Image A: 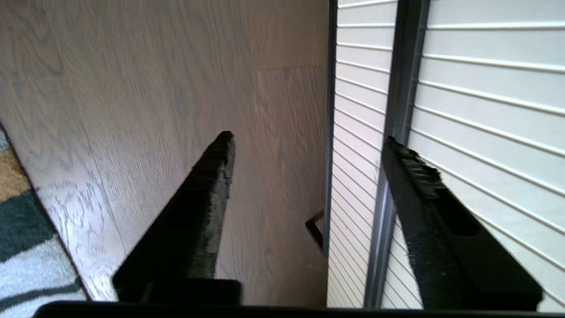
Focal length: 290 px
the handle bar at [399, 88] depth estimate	254 millimetres
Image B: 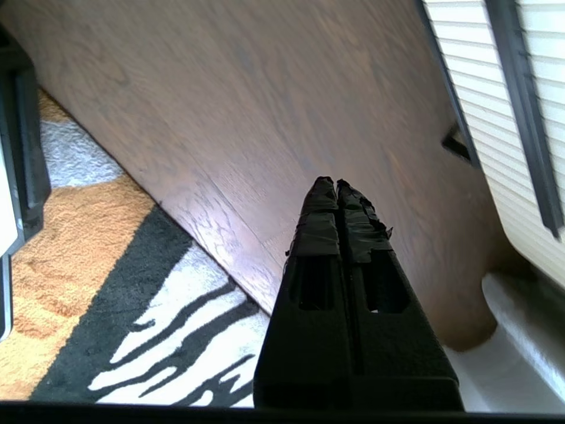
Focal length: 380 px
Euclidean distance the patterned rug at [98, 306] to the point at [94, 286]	43 millimetres
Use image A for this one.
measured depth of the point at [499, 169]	189 millimetres
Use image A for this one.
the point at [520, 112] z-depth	171 millimetres
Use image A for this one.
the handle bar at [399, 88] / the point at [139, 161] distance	408 millimetres
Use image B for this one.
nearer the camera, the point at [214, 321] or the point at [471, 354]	The point at [214, 321]
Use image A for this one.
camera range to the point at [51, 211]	453 millimetres
